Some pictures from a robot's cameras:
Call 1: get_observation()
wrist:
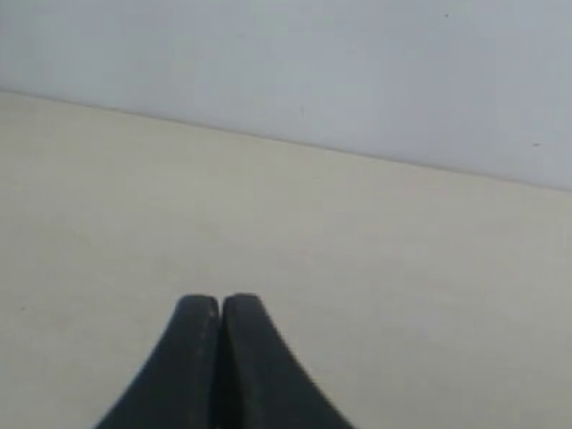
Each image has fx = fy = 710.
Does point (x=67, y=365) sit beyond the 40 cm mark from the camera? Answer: yes
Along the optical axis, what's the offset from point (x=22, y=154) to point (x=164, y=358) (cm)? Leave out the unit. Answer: -74.0
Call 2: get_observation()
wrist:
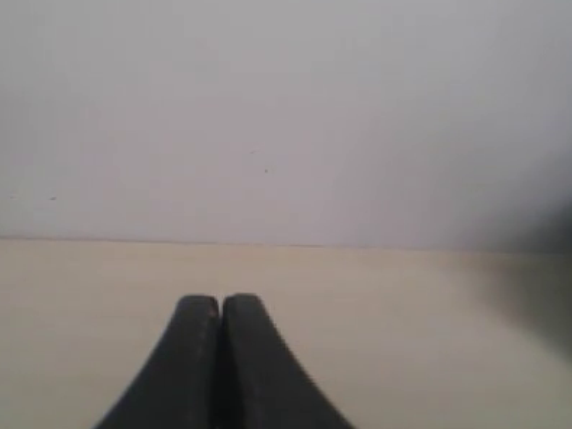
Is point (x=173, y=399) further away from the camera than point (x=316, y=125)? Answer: no
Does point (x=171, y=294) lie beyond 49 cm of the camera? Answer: yes
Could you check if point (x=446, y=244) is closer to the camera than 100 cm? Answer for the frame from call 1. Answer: yes
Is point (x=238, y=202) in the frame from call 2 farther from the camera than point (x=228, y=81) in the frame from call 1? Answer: no
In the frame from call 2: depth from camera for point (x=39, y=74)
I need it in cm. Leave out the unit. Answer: 64.2
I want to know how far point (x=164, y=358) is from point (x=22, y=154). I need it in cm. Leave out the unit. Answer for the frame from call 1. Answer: 80.4
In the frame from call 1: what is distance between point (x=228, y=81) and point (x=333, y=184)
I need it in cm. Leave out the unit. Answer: 19.5
